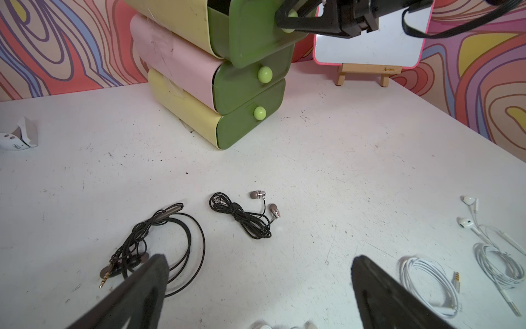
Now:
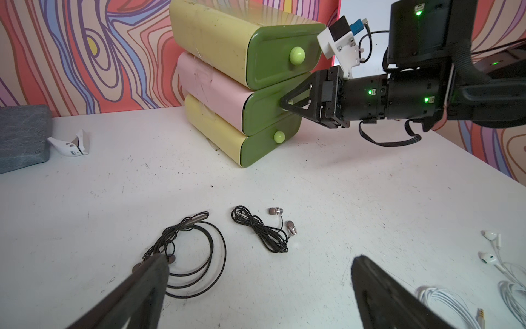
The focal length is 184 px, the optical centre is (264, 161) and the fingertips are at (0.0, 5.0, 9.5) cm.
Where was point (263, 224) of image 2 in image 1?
[243, 210]
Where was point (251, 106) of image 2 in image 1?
[222, 80]
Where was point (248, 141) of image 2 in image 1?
[224, 120]
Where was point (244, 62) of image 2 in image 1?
[206, 23]
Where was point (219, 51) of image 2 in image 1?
[175, 10]
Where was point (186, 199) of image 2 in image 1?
[158, 190]
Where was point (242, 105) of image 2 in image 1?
[211, 79]
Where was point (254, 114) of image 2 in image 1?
[228, 89]
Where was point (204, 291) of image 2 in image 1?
[184, 286]
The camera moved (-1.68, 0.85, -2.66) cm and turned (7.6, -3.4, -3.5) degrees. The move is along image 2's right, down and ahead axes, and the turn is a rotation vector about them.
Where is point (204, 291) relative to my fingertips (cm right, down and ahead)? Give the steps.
In image 1: (184, 286)
Lens distortion: small
Without the rotation = (184, 286) rotated by (-7.6, 3.4, 3.5) degrees = (180, 316)
Parallax in y = 316 − 291 = 25 px
Pixels from centre = 316 − 161 = 155 px
Depth = (focal length × move down − pixels from centre × move ahead) / parallax = (184 × 0.85 − 155 × (-2.66)) / 25 = (156.4 − (-412.3)) / 25 = 568.7 / 25 = 22.7 cm
Right of the camera ≈ -7.3 cm
Down from the camera ≈ 15.0 cm
From the fingertips = (right, down, depth) − fingertips = (-7.3, 15.0, 22.7) − (0.0, 5.0, 9.5) = (-7.3, 10.0, 13.2) cm
Is that point where the fingertips would close? no
